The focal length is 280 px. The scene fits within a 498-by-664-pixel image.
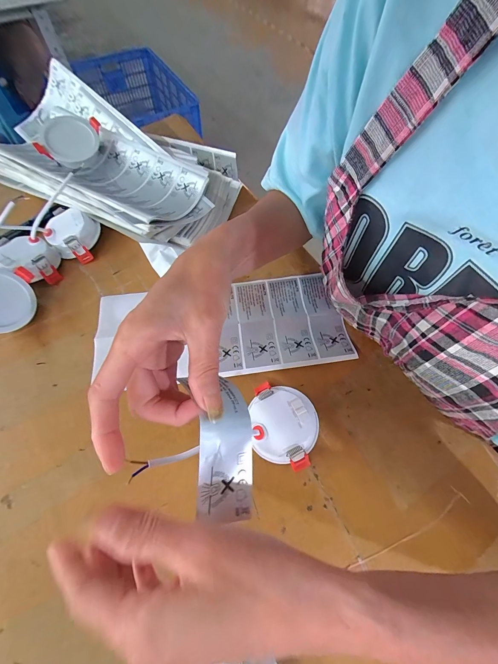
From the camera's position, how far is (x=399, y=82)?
0.162 metres

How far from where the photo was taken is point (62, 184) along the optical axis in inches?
14.32

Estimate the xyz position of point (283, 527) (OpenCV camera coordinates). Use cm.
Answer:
(3.1, 17.6, 24.9)

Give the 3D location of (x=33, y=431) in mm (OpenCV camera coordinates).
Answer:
(-218, 101, 282)

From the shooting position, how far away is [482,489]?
0.265 meters

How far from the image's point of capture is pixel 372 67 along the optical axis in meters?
0.167

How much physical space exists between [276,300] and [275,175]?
5.74 inches

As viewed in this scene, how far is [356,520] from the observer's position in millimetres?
252

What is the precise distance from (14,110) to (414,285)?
98.57 inches

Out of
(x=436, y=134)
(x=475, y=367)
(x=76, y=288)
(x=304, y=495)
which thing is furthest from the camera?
(x=76, y=288)

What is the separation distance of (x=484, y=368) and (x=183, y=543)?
20.3cm

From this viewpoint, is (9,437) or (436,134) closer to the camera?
(436,134)

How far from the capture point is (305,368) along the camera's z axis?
31.2cm

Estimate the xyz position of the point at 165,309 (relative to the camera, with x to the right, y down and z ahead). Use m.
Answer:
(-0.049, -0.013, 0.164)

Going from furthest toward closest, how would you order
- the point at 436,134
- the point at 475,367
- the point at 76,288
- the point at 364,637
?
the point at 76,288
the point at 475,367
the point at 436,134
the point at 364,637

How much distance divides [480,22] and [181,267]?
19.2 cm

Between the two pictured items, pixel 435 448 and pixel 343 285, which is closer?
pixel 343 285

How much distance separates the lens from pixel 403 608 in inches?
5.16

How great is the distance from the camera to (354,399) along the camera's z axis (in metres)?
0.301

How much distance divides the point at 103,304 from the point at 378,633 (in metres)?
0.367

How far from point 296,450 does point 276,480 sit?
4.3 cm

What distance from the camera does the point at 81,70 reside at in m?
1.444
